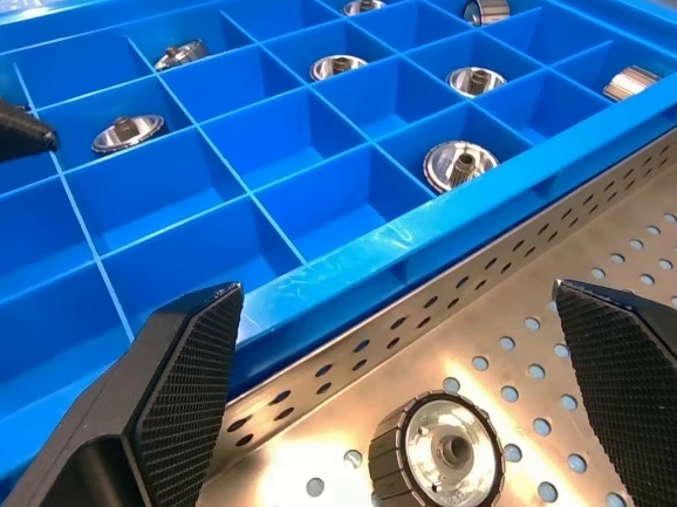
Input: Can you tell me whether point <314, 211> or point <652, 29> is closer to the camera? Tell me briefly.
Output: Point <314, 211> is closest.
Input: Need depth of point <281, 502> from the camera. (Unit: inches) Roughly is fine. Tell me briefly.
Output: 6 inches, roughly.
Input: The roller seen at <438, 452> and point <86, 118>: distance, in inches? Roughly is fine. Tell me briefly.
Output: I get 8 inches.
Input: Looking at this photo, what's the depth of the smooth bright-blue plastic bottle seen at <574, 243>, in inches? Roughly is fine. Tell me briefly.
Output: I don't see any smooth bright-blue plastic bottle in this image.
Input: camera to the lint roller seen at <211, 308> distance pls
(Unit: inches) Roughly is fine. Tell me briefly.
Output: I can't find the lint roller in this picture.
